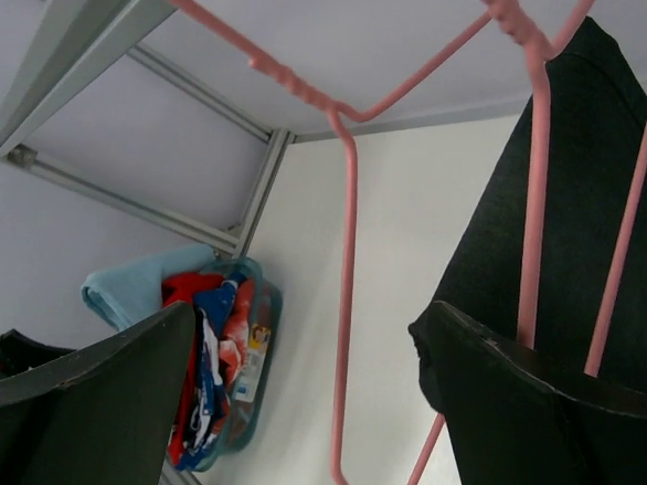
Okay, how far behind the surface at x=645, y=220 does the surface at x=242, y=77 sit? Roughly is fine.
559 millimetres.

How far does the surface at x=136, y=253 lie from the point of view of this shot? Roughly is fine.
Around 851 millimetres.

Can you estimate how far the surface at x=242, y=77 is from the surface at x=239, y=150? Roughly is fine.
Around 202 millimetres.

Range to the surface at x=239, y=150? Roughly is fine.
About 990 millimetres from the camera.

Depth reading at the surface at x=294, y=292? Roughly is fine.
786 millimetres from the camera.

